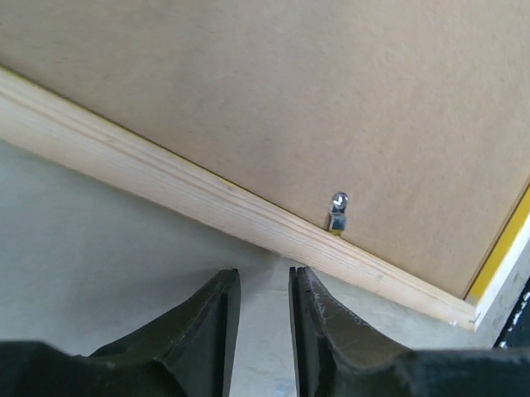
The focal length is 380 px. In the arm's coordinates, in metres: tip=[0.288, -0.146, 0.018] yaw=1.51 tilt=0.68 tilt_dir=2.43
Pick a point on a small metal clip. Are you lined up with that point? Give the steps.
Small metal clip: pixel (338, 218)
Spot straight below the gripper: (257, 267)
Offset right in the image ≈ 0.037 m
Offset up in the image ≈ 0.017 m
Image right, in the arm's axes = (cos(yaw), sin(yaw)) = (cos(1.51), sin(1.51)) = (0.061, 0.998)
Image up, in the arm's axes = (-sin(yaw), cos(yaw)) = (-0.998, 0.061)
Move = offset right * image right + offset up * image up = 0.037 * (0.061, 0.998) + 0.017 * (-0.998, 0.061) = (-0.015, 0.038) m
New position = tip + move = (0.288, -0.146) + (-0.015, 0.038) = (0.273, -0.108) m
Distance to move = sqrt((-0.015)^2 + 0.038^2) = 0.041 m
Lined up (within 0.02 m)? 0.041 >= 0.02, so no
